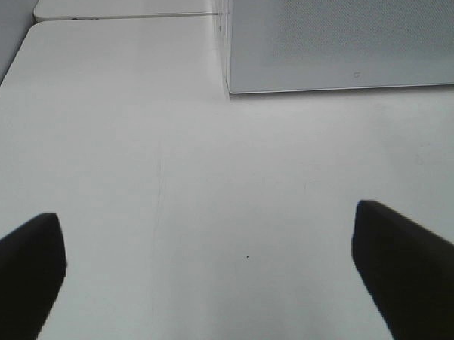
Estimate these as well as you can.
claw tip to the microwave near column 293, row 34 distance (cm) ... 38.6
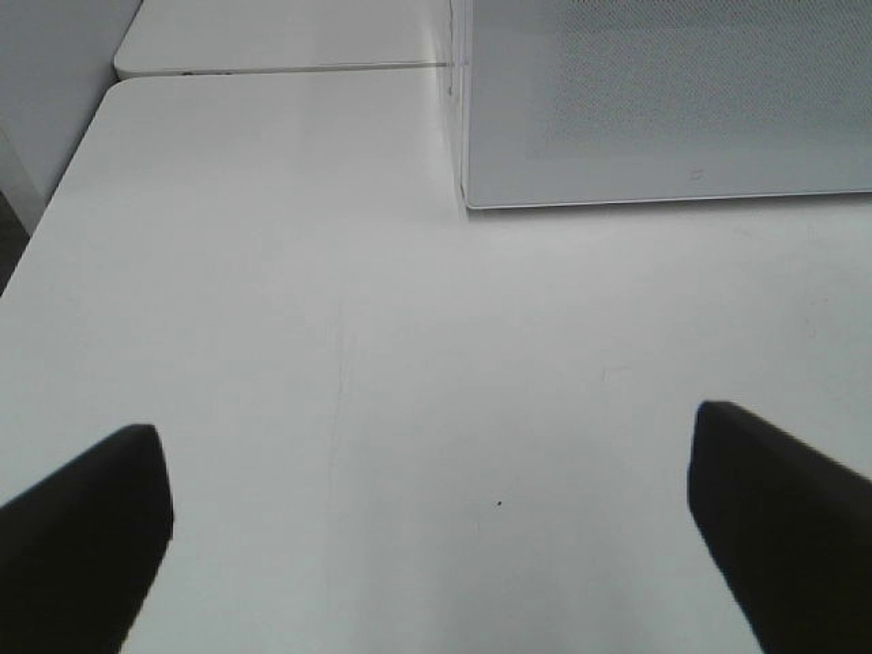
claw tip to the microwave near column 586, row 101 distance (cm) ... 38.7
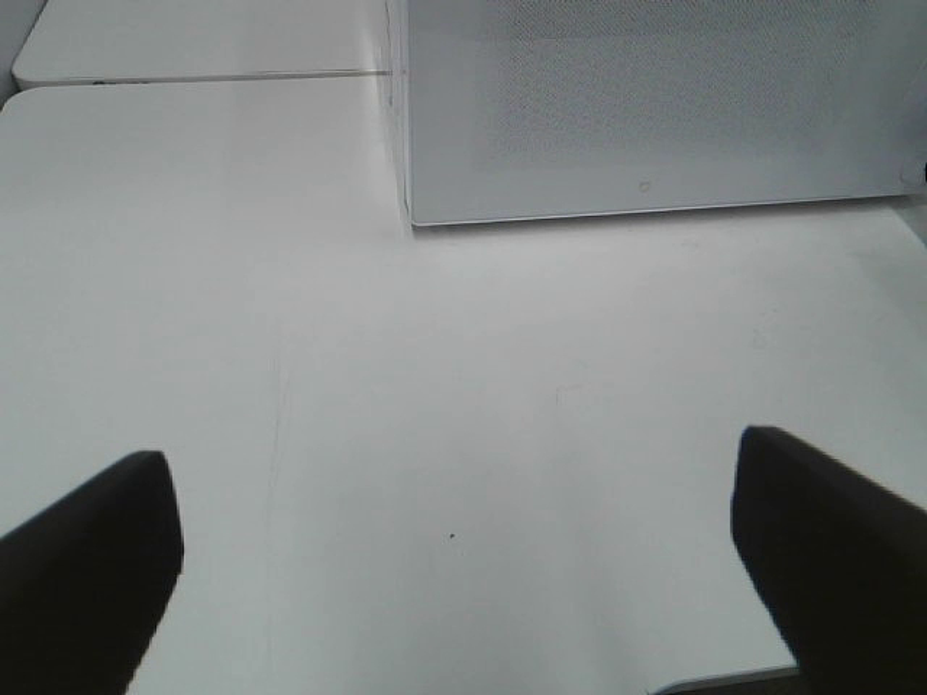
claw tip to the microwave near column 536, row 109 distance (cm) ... 38.8
